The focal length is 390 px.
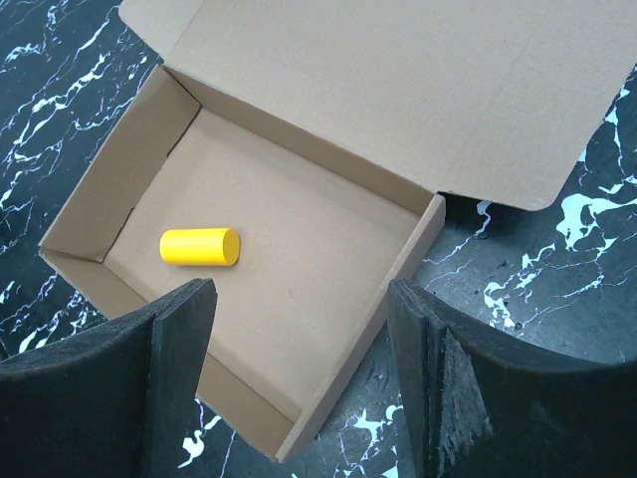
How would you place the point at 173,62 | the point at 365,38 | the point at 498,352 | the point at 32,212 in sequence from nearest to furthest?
1. the point at 498,352
2. the point at 365,38
3. the point at 173,62
4. the point at 32,212

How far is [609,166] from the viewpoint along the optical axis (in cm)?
26.2

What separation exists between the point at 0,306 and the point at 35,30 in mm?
349

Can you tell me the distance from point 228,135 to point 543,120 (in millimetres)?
255

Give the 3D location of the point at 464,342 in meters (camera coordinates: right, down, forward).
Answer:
(0.031, 0.021, 0.084)

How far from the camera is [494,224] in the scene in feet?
0.90

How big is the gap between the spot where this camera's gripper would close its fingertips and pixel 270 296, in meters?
0.17

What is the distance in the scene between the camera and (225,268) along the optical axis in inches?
12.89

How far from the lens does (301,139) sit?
0.953ft

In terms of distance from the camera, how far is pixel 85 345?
81mm

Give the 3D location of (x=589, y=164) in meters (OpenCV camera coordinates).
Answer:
(0.186, -0.053, 0.266)

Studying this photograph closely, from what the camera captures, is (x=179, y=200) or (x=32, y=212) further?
(x=32, y=212)

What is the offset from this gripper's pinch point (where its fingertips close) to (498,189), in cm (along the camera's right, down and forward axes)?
(10.9, -4.7, 7.0)

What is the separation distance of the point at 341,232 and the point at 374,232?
26 mm

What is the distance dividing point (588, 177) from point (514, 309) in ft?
0.34

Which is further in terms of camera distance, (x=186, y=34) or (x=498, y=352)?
(x=186, y=34)

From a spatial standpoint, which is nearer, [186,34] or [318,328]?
[318,328]

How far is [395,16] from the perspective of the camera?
0.27 m

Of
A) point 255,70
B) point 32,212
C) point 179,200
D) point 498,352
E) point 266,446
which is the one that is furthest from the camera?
point 32,212

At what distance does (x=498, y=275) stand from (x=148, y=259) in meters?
0.29

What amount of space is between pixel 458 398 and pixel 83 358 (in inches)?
2.94

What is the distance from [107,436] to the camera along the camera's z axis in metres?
0.07

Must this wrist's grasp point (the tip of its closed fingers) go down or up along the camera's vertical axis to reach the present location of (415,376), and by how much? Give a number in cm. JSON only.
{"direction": "down", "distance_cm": 2.3}

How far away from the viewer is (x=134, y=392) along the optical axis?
0.280 ft

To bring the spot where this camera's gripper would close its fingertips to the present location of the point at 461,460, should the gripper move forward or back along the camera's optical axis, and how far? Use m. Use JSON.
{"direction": "back", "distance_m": 0.067}

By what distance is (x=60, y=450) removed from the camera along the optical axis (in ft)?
0.20

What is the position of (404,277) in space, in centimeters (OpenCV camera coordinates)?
(5.5, 2.2, 25.4)
